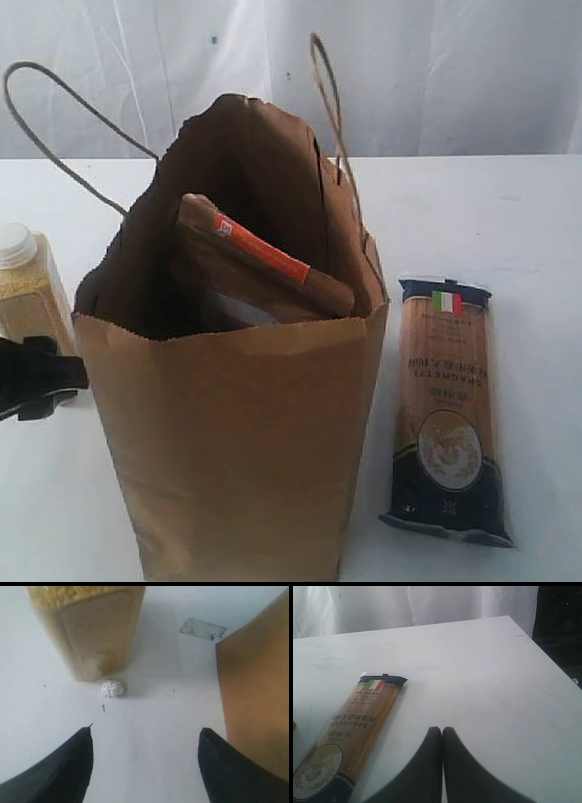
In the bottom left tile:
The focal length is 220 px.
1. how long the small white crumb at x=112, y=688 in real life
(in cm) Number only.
2.3
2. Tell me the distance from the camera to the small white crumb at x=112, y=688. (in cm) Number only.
20.5
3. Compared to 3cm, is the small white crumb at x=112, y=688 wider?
no
